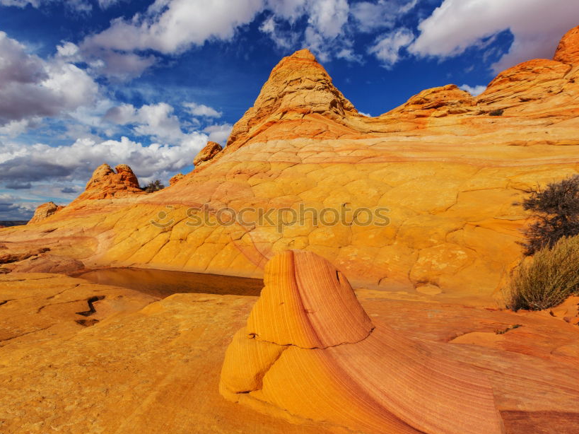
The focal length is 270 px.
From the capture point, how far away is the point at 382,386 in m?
2.92

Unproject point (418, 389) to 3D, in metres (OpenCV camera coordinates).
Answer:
(1.34, 1.81, 2.93)

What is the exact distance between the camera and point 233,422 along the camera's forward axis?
9.37ft

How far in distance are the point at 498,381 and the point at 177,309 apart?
260 inches

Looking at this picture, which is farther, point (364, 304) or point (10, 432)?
point (364, 304)

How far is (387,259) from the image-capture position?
12.5 metres

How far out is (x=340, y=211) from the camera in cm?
1591

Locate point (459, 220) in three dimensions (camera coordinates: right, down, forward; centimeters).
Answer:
(767, 18, 1284)

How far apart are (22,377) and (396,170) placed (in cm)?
1820

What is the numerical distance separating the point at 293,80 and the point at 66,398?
31951 mm

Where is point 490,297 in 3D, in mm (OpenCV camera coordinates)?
(6252, 2515, 8905)

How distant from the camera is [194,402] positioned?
3160 mm

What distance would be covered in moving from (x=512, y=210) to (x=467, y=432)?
41.4 feet

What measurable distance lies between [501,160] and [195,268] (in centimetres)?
1832

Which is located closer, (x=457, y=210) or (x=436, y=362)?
(x=436, y=362)

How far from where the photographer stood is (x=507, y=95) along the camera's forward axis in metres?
29.8

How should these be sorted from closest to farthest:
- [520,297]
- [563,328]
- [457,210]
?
[563,328] < [520,297] < [457,210]

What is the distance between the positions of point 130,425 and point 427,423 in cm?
299

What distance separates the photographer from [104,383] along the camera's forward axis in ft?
11.3

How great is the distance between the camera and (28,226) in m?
22.3

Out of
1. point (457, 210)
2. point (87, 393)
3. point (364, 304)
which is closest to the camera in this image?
point (87, 393)

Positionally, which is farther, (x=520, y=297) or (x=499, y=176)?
(x=499, y=176)

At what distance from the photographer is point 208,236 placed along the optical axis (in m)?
16.6
